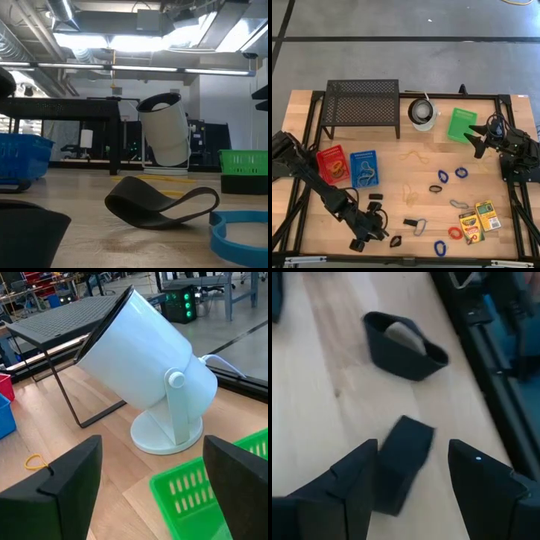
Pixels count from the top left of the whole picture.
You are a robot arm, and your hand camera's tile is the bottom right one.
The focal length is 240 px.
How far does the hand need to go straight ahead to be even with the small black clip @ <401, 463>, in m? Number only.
0.01
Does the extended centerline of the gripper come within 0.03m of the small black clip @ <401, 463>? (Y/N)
Y
